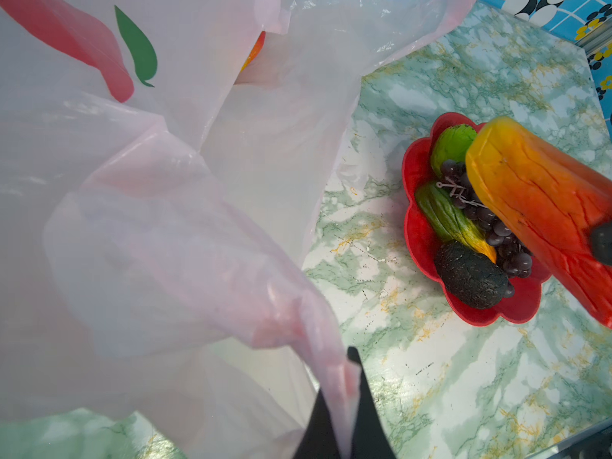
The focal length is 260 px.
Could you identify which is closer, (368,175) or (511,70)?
(368,175)

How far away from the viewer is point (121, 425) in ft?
0.753

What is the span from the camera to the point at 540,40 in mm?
475

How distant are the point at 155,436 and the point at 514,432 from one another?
15.65 inches

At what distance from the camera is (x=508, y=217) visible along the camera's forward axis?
0.452 feet

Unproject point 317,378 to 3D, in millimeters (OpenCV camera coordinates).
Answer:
(4, 44, 85)

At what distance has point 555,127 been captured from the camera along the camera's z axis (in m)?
0.436

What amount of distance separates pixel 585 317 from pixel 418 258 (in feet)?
1.200

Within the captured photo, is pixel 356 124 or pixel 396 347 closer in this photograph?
pixel 396 347

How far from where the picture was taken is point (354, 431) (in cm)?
6.7

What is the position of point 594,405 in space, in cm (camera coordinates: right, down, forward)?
(43.5, 25.1, 34.4)

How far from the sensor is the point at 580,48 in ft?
1.787

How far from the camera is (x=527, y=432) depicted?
0.310 meters

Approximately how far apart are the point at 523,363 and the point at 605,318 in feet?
0.985

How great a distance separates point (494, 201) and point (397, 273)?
174mm

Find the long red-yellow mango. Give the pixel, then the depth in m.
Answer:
[555,214], 0.113 m

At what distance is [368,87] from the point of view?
33.8 centimetres

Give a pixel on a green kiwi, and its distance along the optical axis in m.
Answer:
(451,142), 0.283 m

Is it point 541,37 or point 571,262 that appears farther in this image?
point 541,37
